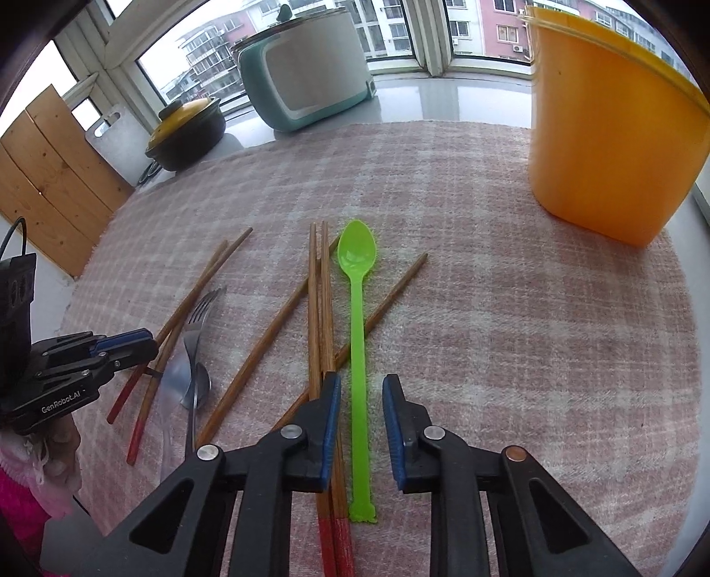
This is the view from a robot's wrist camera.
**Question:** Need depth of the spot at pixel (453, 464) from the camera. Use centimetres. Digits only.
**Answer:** 6.3

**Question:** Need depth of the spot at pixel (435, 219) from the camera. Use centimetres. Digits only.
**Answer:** 17.2

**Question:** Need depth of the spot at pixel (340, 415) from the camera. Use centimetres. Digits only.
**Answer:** 13.1

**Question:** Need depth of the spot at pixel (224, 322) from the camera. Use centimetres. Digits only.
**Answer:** 18.0

